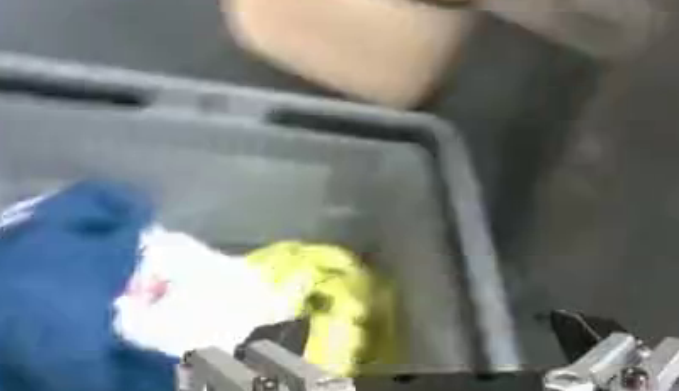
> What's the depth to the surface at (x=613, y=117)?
Around 16.1 in
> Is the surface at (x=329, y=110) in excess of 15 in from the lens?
Yes
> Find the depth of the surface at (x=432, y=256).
Around 18.2 in
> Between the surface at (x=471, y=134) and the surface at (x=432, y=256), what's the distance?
Around 16.6 in
